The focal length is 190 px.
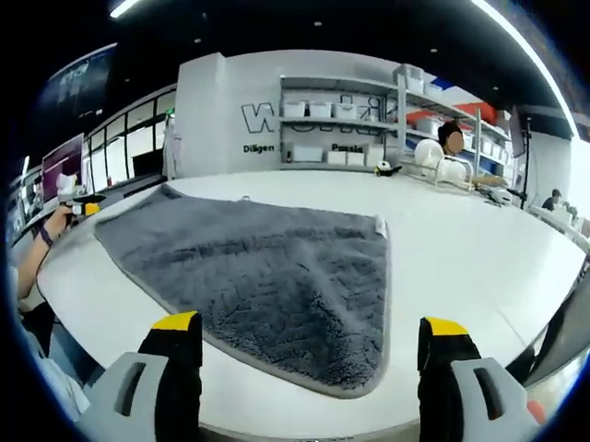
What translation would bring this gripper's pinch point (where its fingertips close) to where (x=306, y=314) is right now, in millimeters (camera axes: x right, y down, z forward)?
(-11, 14, 21)

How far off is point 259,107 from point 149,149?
2653 mm

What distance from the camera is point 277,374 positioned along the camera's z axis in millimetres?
102

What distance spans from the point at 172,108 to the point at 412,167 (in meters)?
4.18

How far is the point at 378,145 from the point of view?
7.785 ft

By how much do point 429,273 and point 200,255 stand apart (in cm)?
29.4

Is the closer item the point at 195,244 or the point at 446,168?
the point at 195,244

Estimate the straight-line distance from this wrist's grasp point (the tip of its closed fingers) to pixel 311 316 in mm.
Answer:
26

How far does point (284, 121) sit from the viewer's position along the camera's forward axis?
6.645 feet

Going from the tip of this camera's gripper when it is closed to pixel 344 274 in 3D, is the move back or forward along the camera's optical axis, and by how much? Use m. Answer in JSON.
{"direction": "forward", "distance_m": 0.070}

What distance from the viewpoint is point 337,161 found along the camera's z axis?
7.955 feet

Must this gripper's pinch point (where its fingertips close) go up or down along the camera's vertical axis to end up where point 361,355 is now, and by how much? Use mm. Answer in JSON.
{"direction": "down", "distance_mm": 28}

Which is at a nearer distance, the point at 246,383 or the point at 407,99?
the point at 246,383

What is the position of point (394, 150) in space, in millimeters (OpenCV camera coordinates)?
(1309, -1188, 2528)

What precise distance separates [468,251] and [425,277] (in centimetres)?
14.5

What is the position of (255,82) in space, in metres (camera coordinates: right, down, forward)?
(-0.766, -2.219, 2.221)

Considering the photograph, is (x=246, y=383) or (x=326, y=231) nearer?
(x=246, y=383)

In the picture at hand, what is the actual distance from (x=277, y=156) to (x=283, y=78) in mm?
1185

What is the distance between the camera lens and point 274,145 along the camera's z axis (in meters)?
2.65

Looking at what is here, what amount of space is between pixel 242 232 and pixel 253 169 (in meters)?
2.76

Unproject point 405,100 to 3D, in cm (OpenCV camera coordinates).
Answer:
(124.3, -163.1, 181.6)

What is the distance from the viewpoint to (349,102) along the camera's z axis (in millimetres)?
2420

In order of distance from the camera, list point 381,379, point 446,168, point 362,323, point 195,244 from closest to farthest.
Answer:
point 381,379 < point 362,323 < point 195,244 < point 446,168

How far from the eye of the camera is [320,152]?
7.973 feet

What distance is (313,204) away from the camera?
471 mm

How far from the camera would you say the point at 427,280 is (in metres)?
0.19

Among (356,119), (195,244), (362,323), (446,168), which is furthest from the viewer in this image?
(356,119)
